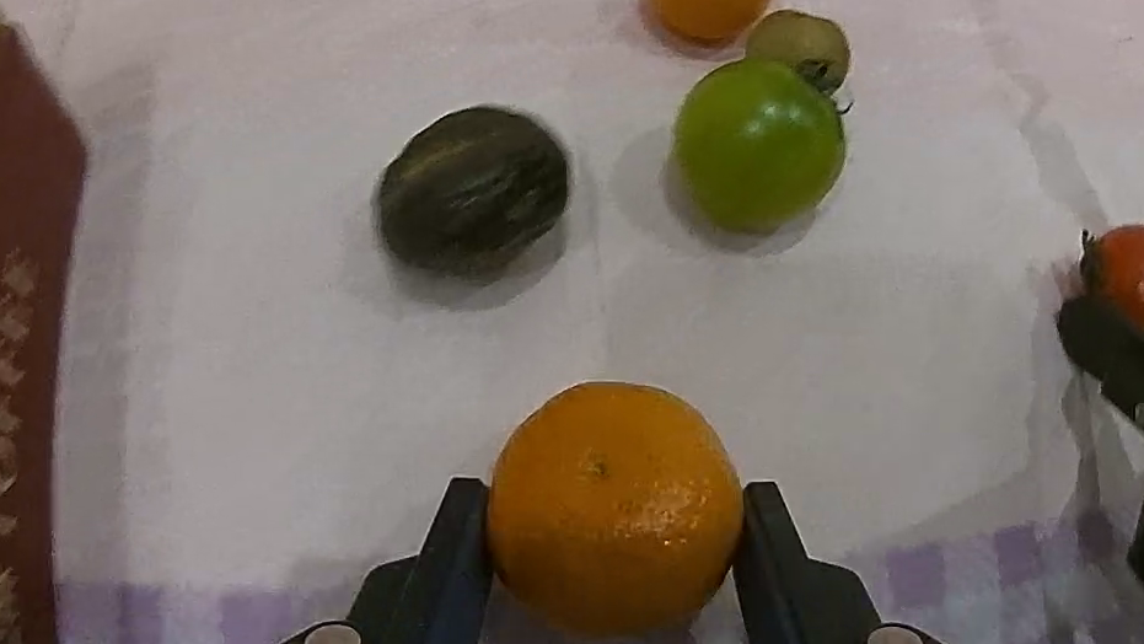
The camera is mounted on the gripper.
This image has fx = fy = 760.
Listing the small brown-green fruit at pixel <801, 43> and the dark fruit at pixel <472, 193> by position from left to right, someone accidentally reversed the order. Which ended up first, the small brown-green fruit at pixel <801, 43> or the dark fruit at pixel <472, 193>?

the small brown-green fruit

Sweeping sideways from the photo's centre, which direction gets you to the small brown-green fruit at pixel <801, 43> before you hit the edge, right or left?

right

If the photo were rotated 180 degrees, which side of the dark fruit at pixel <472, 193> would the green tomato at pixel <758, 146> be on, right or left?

left

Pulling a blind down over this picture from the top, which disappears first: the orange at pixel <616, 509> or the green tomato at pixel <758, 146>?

the green tomato

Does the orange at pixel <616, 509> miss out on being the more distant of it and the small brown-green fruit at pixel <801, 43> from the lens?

yes

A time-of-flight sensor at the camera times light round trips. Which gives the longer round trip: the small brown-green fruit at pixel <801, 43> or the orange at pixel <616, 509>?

the small brown-green fruit

